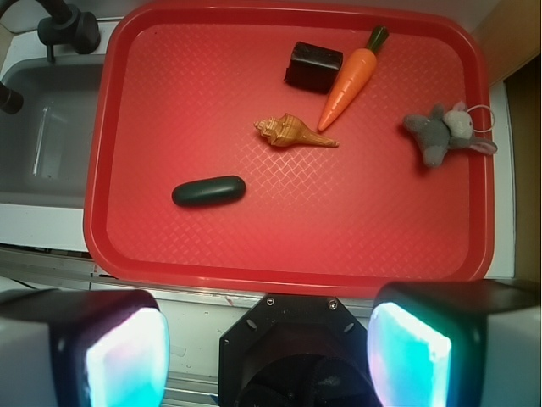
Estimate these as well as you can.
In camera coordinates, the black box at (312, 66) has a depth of 27 centimetres.
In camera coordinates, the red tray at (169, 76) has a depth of 31 centimetres.
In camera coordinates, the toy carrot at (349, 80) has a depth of 28 centimetres.
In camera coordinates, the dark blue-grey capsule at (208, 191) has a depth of 28 centimetres.
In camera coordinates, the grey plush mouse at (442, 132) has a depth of 27 centimetres.
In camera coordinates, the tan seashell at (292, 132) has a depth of 28 centimetres.
